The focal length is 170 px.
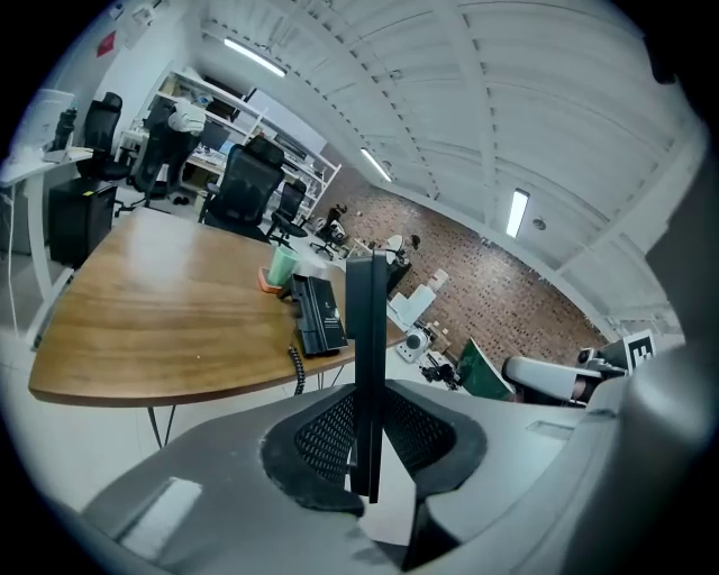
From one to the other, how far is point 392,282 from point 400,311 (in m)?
0.67

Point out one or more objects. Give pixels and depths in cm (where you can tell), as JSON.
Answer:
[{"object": "coiled cord", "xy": [298, 367]}, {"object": "black handset", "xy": [321, 316], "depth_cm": 35.4}]

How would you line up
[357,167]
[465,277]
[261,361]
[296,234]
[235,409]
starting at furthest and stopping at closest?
[357,167]
[465,277]
[296,234]
[235,409]
[261,361]

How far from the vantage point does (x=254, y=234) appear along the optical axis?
113.4cm

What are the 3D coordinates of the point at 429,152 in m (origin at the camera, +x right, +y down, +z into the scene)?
(1.129, -2.260, 2.233)

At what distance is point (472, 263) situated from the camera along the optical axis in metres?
2.80

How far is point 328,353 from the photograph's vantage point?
0.35 meters

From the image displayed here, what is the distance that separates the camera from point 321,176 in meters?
3.26

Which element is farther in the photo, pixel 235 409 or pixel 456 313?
pixel 456 313

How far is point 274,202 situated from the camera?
8.350 ft

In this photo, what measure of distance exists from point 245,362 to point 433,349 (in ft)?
9.68

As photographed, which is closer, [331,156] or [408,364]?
[408,364]

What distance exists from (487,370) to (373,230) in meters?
3.77

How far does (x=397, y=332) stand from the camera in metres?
0.66

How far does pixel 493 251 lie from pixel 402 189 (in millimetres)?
2605

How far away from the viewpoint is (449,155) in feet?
6.53

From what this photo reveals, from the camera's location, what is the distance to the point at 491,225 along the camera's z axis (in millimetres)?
2632

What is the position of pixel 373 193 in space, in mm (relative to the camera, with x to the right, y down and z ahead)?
(351, -2697, 4409)
